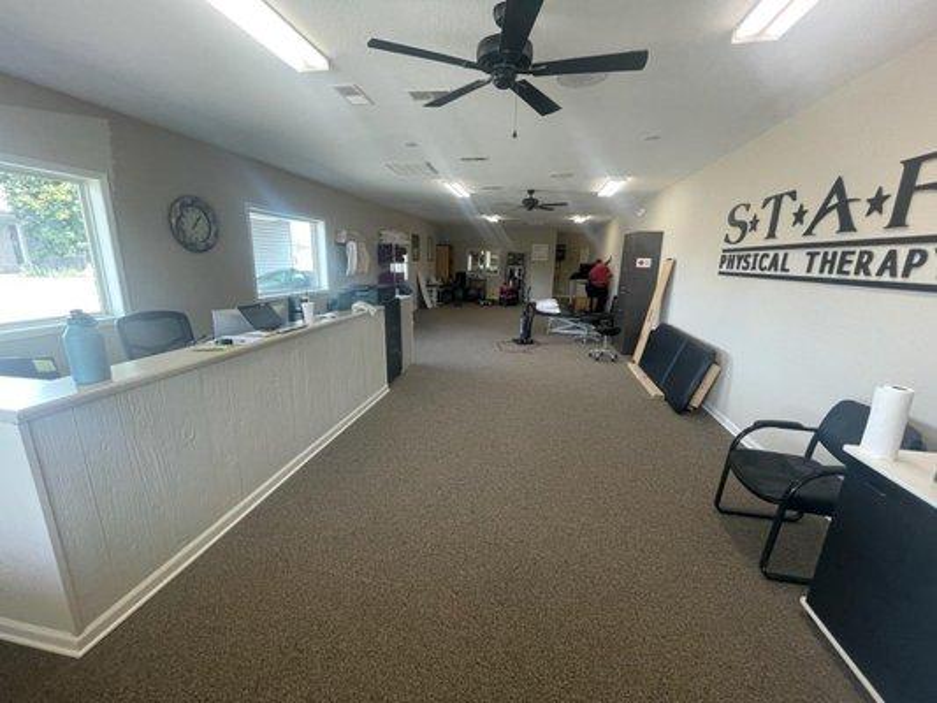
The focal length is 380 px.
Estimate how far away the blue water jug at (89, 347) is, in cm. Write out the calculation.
Edge pixels: (76, 309), (92, 385)
Real span ≈ 29.7 cm
Apparent span = √((92 - 76)² + (385 - 309)²) = 78 px
Depth = focal length · real span / apparent span = 380 · 29.7 / 78 = 144.7 cm
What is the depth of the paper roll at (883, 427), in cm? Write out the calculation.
Edge pixels: (897, 385), (878, 459)
Real span ≈ 28.2 cm
Apparent span = √((897 - 878)² + (459 - 385)²) = 76 px
Depth = focal length · real span / apparent span = 380 · 28.2 / 76 = 141.0 cm
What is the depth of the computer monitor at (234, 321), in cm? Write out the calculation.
Edge pixels: (212, 327), (253, 327)
Real span ≈ 27.2 cm
Apparent span = 253 - 212 = 41 px
Depth = focal length · real span / apparent span = 380 · 27.2 / 41 = 252.1 cm
